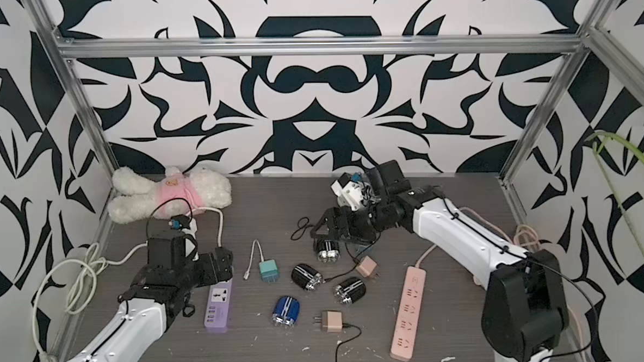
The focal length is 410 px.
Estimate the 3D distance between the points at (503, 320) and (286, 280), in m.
0.554
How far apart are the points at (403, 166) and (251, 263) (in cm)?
57.1
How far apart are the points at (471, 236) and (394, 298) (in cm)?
41.2
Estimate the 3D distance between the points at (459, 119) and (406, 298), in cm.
52.2
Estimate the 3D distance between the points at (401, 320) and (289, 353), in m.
0.259
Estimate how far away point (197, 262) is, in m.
0.796
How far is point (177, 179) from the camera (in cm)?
109.4
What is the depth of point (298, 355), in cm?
89.4
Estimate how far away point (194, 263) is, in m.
0.786
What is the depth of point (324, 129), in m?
1.143
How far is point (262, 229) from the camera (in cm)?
109.0
